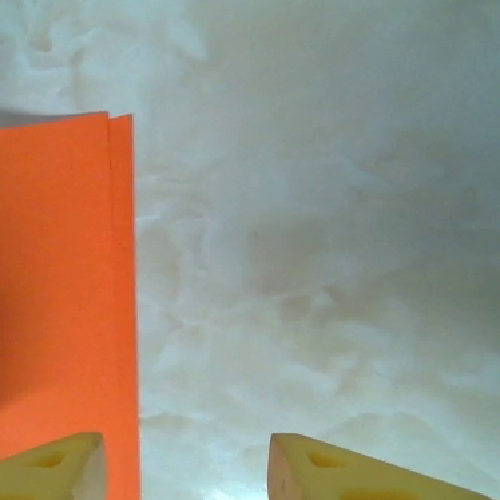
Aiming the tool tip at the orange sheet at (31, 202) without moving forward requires 2.2 inches left and 0.3 inches up.
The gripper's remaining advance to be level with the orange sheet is 4.5 inches.
